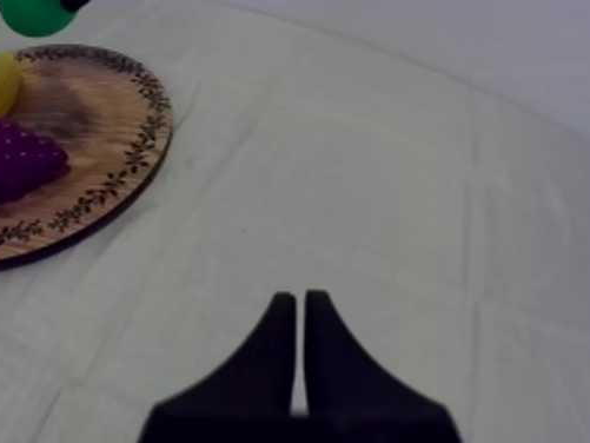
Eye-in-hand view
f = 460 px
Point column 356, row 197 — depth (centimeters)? I'd say 39.7 cm.
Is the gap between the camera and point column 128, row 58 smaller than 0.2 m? no
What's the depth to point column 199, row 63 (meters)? Approximately 0.501 m.
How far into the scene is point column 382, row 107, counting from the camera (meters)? Close to 0.503 m.
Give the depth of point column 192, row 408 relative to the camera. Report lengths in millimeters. It's about 59 mm away.
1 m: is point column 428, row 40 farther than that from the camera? no
